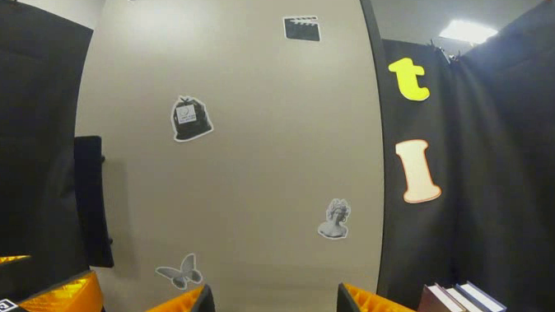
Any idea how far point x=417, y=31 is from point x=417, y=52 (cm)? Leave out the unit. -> 22.1
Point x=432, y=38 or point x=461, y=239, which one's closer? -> point x=461, y=239
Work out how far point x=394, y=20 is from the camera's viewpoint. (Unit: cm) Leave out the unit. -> 124.8
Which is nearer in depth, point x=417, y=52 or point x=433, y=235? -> point x=433, y=235
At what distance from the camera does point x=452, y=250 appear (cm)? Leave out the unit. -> 81.5
